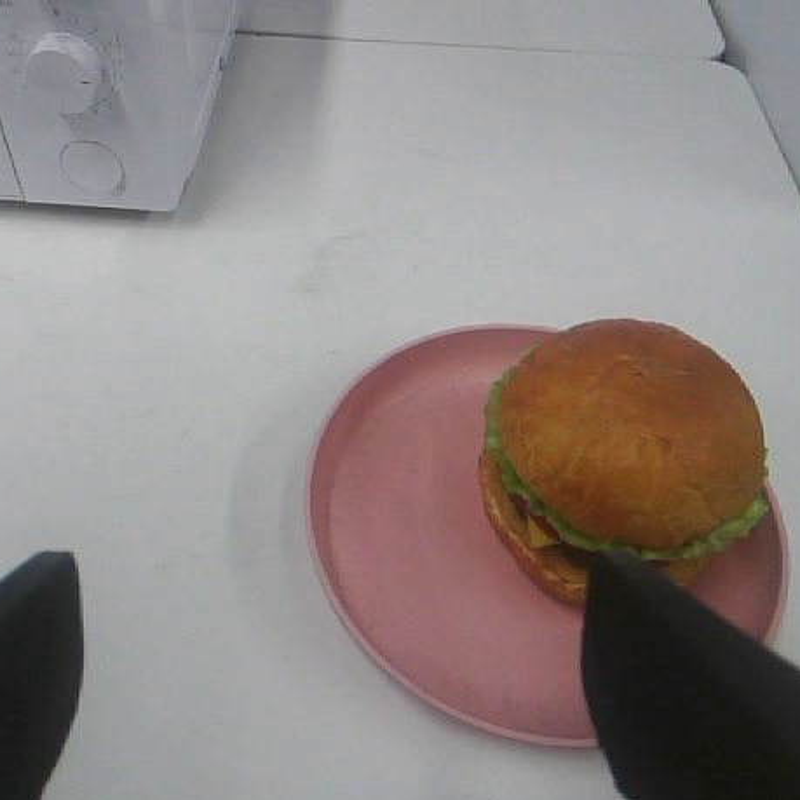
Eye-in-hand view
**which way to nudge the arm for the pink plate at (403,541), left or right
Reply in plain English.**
To bring the tool in line with the pink plate at (403,541), nudge it right.

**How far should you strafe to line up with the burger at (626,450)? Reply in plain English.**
The left/right gap between the gripper fingers and the burger at (626,450) measures 11.2 centimeters to the right.

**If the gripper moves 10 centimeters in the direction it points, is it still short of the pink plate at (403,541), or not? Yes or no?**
yes

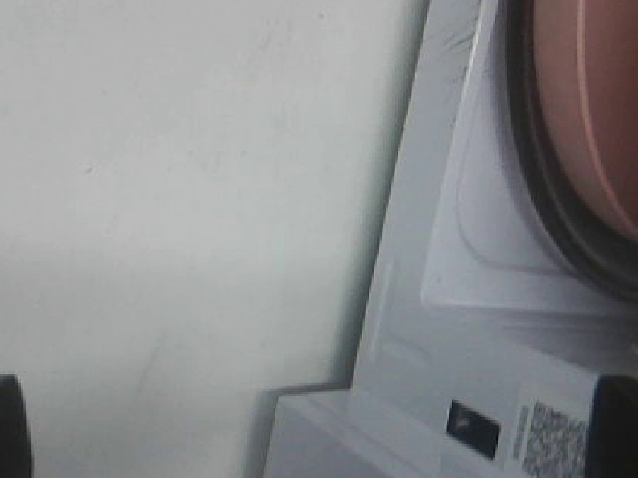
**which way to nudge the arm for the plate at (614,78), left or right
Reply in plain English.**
To bring the tool in line with the plate at (614,78), nudge it right.

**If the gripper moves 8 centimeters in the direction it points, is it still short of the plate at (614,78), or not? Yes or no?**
yes

